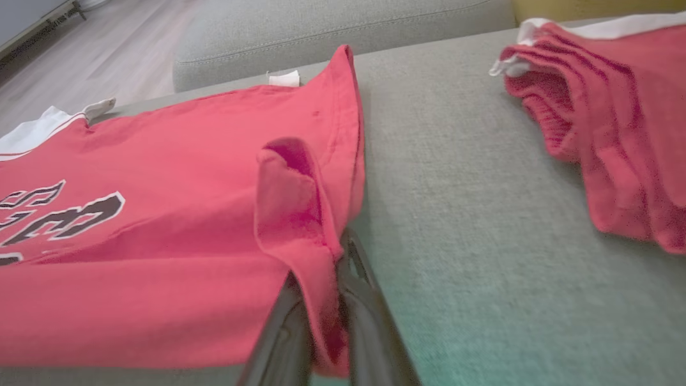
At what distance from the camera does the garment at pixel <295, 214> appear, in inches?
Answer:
I'd estimate 4.5 in.
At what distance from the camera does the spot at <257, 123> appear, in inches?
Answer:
I'd estimate 9.3 in.
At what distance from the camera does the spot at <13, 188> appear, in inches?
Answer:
I'd estimate 9.2 in.
